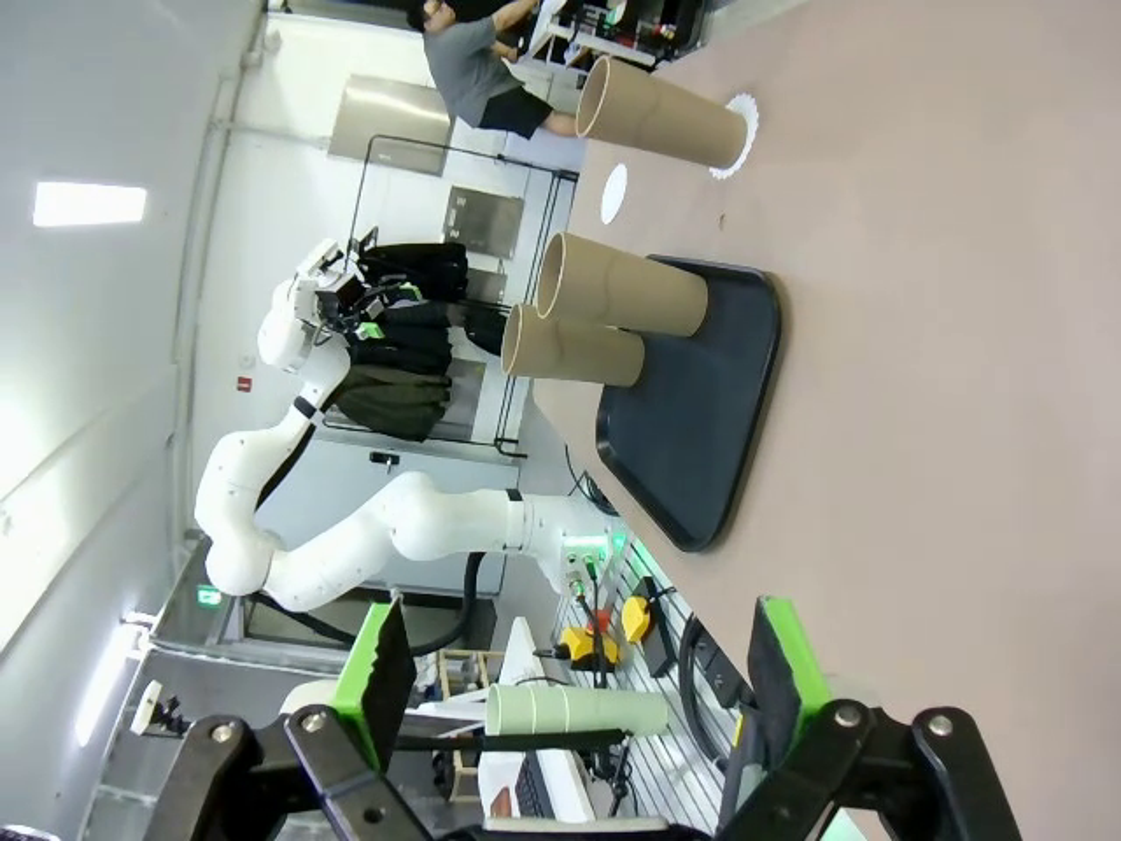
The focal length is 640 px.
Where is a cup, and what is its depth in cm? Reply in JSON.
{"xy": [601, 284], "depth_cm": 57.1}
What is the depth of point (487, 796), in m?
1.44
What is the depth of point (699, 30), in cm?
256.8
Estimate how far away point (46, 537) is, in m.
1.99
